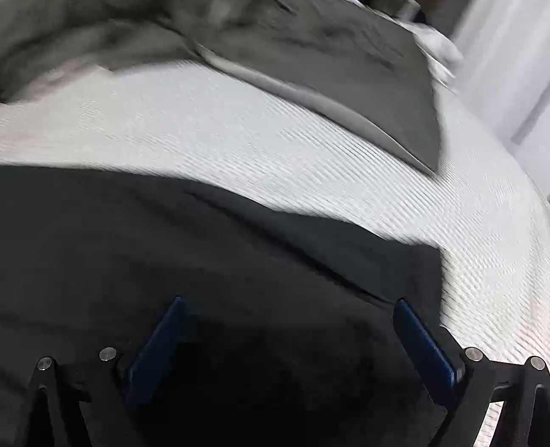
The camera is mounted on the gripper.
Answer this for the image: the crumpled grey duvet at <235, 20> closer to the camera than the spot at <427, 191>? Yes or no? No
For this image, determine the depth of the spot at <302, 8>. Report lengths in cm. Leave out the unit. 49
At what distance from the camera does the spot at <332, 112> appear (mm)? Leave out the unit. 345
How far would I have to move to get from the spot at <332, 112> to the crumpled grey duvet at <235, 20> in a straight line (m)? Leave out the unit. 0.34
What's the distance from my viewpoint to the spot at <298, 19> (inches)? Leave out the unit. 19
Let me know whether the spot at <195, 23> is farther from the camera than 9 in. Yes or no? Yes
